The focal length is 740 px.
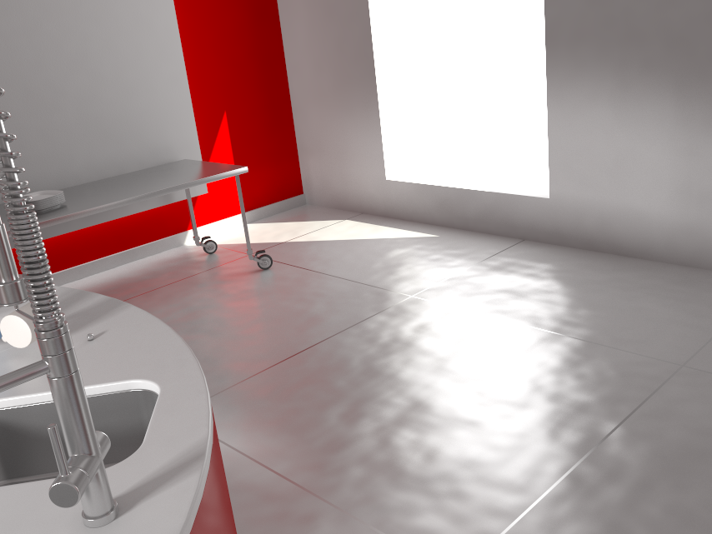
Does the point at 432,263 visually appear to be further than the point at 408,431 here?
Yes

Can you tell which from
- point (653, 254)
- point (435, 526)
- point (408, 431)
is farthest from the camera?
point (653, 254)

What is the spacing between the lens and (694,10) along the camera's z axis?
360cm

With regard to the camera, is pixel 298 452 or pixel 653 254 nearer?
pixel 298 452

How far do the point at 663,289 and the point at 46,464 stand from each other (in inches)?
125

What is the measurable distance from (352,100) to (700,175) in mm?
2613

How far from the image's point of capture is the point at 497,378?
311 cm

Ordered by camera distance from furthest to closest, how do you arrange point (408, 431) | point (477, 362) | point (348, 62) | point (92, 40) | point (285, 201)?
1. point (285, 201)
2. point (348, 62)
3. point (92, 40)
4. point (477, 362)
5. point (408, 431)

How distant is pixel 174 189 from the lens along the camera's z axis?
424cm

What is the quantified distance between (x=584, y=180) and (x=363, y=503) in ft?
8.69

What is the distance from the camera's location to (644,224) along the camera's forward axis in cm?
414

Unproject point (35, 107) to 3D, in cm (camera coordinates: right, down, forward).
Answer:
(-188, -93, 437)

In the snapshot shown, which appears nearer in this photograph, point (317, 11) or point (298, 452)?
point (298, 452)

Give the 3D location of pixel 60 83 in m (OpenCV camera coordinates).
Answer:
(-1.76, -1.10, 4.45)

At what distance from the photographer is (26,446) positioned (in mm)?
1502

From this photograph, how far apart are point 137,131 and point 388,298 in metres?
2.06

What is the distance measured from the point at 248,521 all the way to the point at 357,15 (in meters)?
3.85

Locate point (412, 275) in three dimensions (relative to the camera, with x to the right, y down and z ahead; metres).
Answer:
(0.34, 0.05, 4.39)

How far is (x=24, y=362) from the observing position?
1621 millimetres

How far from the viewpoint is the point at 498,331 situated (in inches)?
139

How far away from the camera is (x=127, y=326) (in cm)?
175

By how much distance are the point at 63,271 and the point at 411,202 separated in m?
2.44

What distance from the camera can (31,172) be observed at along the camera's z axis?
442 cm
